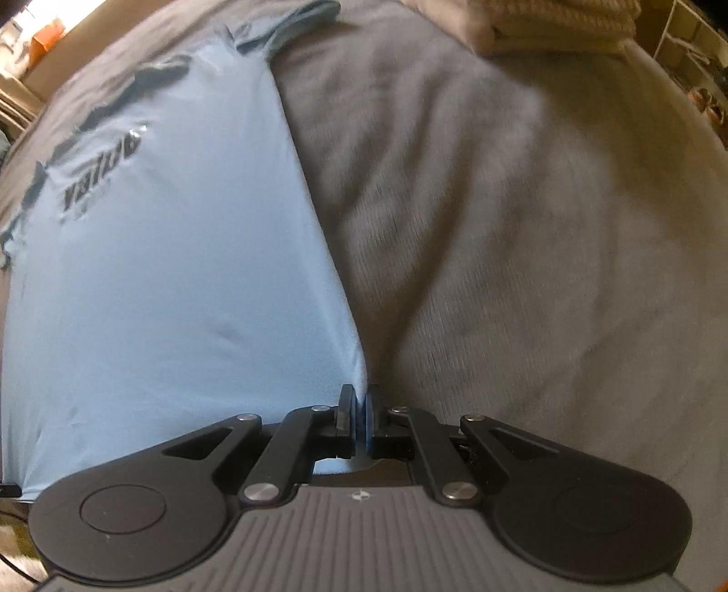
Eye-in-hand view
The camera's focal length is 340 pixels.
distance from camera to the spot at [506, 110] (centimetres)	20.5
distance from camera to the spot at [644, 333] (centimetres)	15.7
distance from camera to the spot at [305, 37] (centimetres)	26.9
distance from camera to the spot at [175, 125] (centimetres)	26.7
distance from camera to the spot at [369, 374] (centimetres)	18.3
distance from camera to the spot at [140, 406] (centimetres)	20.7
